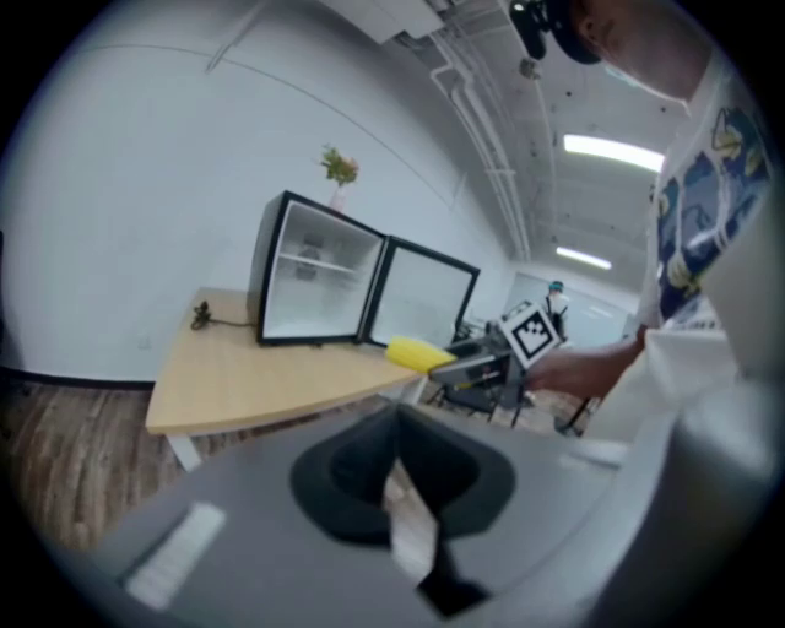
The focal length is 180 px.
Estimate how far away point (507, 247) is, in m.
4.265
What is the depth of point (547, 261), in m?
3.974
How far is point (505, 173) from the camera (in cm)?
174.8
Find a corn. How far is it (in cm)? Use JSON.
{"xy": [420, 357], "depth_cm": 27.9}
